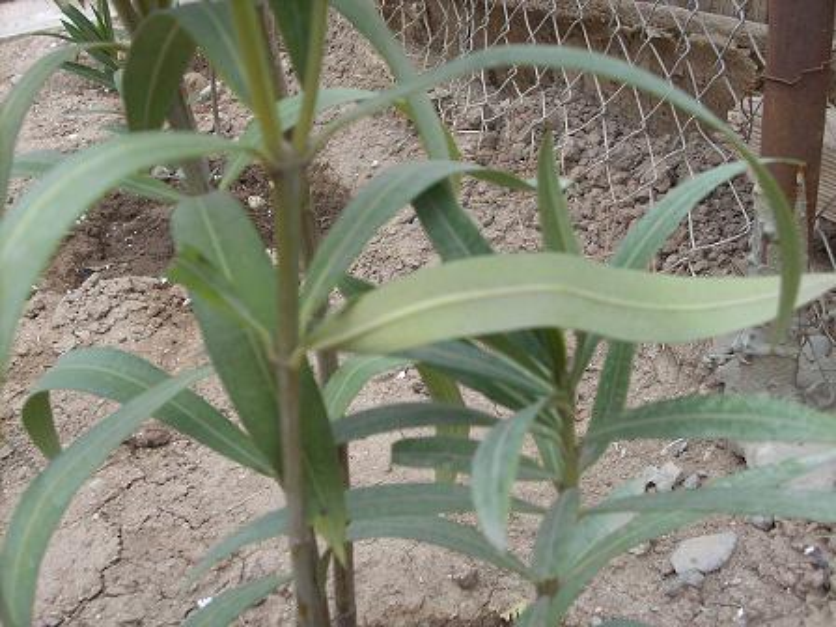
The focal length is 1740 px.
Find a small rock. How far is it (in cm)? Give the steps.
Pixel: (704, 553)
Endpoints: (670, 562), (736, 542)
Apparent span = √((736 - 670)² + (562 - 542)²) = 69 px
Physical span ≈ 4.5 cm
Distance from the camera = focal length × physical span / apparent span = 1740 × 4.5 / 69 = 113.5 cm
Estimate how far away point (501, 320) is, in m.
0.68
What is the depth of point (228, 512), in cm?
125.8
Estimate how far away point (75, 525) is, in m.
1.25
